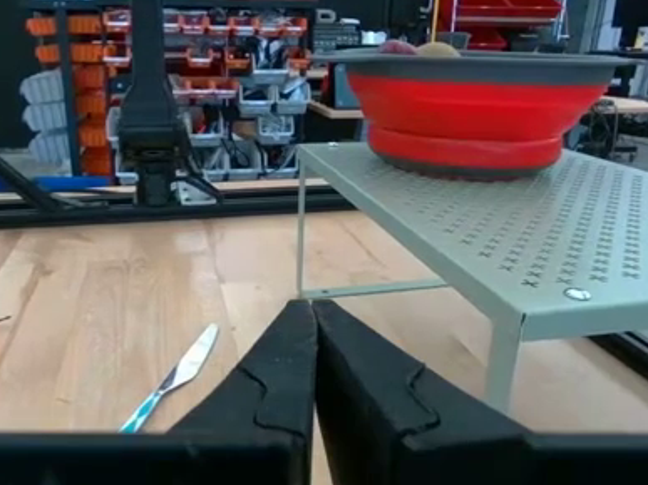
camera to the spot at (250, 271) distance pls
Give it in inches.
Around 23.3in.
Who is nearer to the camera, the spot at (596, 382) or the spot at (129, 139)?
Pretty sure it's the spot at (596, 382).
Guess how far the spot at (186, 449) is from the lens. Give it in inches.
The depth is 1.3in.
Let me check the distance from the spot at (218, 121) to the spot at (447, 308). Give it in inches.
I get 82.1in.
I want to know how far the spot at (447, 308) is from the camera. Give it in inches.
21.2in, roughly.
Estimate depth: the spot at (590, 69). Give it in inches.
It's about 13.5in away.
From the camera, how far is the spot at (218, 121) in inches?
It's roughly 95.8in from the lens.
